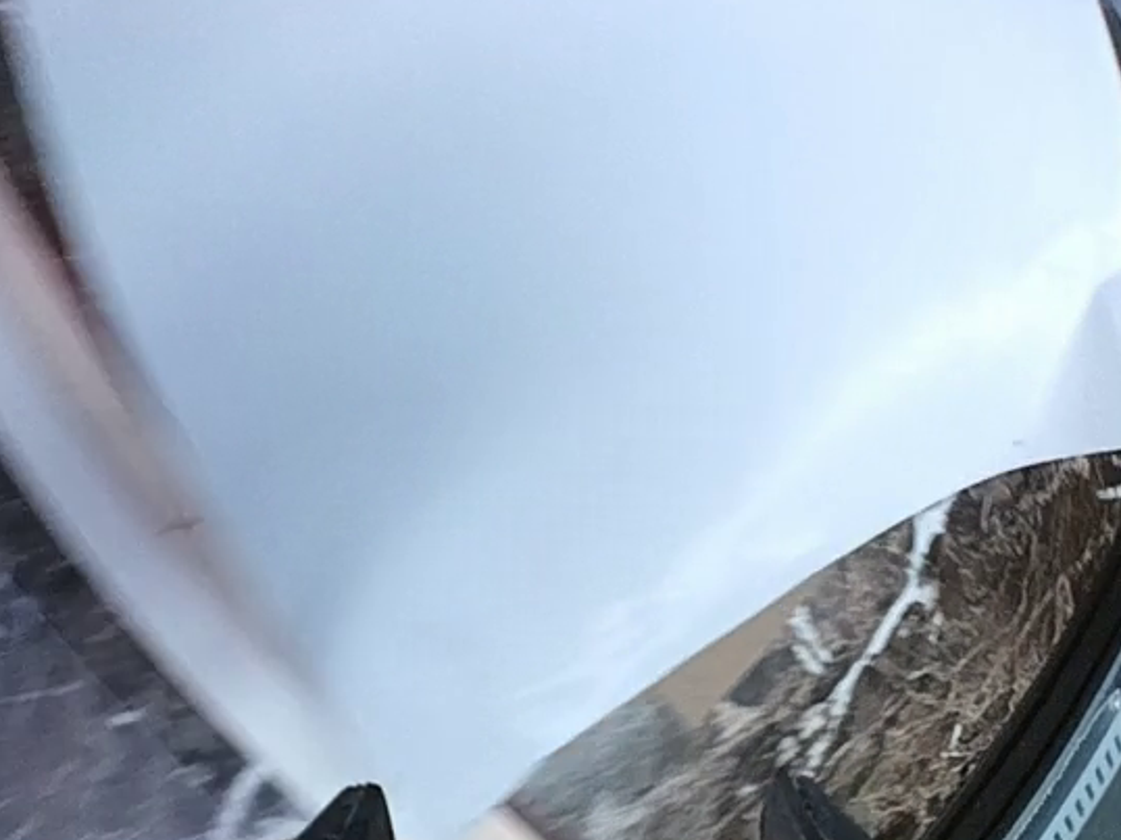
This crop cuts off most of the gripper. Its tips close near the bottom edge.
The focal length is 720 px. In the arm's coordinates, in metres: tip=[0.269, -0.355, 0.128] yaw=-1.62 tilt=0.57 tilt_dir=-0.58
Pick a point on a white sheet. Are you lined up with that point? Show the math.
White sheet: pixel (601, 292)
Where the gripper would land: (456, 659)
Offset right in the image ≈ 0.041 m
Offset up in the image ≈ 0.103 m
Image right, in the arm's axes = (cos(yaw), sin(yaw)) = (cos(-1.62), sin(-1.62)) = (-0.049, -0.999)
Image up, in the arm's axes = (-sin(yaw), cos(yaw)) = (0.999, -0.049)
Move = offset right · image right + offset up · image up = 0.041 · (-0.049, -0.999) + 0.103 · (0.999, -0.049) = (0.101, -0.046) m
Goal = tip + move = (0.269, -0.355) + (0.101, -0.046) = (0.370, -0.401) m
Length of the move = √(0.101² + (-0.046)²) = 0.111 m
Lined up (within 0.02 m)? 0.111 ≥ 0.02, so no
